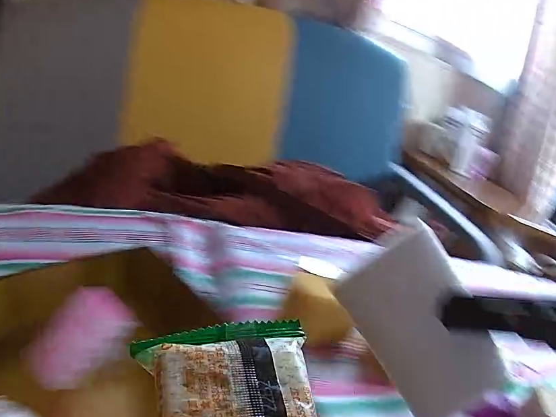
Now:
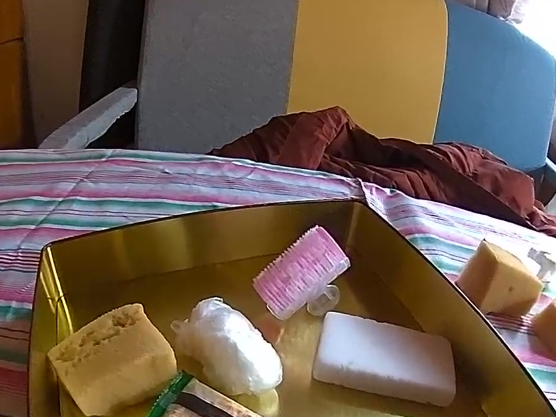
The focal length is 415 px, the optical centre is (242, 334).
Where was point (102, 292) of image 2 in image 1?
out of view
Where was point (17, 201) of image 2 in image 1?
out of view
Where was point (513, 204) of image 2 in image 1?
[347, 217]
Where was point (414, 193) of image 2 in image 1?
[238, 219]
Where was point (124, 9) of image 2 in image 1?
out of view
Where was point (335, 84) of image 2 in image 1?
[170, 110]
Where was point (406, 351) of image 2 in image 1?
hidden
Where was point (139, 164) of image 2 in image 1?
out of view
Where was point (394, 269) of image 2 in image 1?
[188, 317]
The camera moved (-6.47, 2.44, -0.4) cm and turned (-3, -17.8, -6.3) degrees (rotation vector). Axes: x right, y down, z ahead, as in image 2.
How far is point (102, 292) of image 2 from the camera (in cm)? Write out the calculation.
In image 1: out of view, so can't triangulate
Depth by eye ~ 31.8 cm
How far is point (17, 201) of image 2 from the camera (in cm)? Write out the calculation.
In image 1: out of view, so can't triangulate
Depth by eye ~ 42.9 cm
